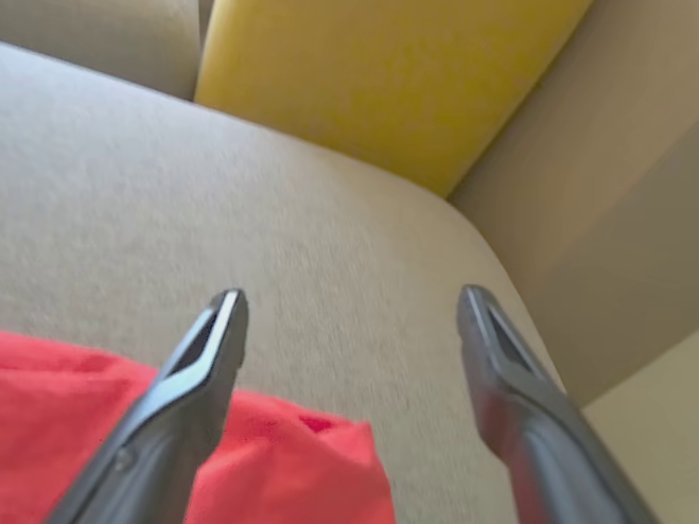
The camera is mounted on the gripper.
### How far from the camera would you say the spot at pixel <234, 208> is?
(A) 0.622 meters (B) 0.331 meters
B

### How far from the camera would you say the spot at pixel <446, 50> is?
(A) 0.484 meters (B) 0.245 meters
A

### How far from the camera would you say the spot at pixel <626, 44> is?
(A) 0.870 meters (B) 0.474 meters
B

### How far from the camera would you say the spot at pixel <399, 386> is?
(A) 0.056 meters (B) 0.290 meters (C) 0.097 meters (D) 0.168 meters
B

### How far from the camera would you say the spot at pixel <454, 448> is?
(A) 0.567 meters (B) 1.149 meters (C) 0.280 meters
C

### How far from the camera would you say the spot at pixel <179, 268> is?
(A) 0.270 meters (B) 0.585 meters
A

